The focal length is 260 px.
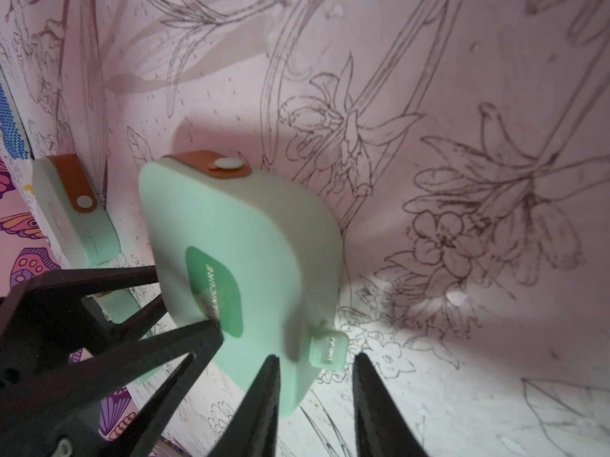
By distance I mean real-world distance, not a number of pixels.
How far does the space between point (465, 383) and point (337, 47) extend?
11.7 cm

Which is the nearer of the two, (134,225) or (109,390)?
(109,390)

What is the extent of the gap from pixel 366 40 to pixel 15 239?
2.679 ft

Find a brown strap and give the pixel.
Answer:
(214, 163)

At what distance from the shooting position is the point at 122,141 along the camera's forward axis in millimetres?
194

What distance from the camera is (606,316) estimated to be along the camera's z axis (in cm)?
6.2

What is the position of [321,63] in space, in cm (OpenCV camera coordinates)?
(0.6, -5.2, 8.6)

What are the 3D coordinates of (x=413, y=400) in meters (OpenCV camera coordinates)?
(0.047, 0.068, 0.109)

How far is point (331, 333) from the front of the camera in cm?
10.2

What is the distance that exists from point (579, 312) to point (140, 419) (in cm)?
16.8

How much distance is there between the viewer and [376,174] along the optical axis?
3.40 inches

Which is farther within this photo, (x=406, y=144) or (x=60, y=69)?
(x=60, y=69)

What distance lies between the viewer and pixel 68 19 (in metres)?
0.184

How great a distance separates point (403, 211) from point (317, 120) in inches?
1.70

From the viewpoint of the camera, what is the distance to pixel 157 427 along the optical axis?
12.2cm

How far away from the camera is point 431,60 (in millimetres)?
67

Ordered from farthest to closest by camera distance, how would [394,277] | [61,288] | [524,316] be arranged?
[61,288] → [394,277] → [524,316]

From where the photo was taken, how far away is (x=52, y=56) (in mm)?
222
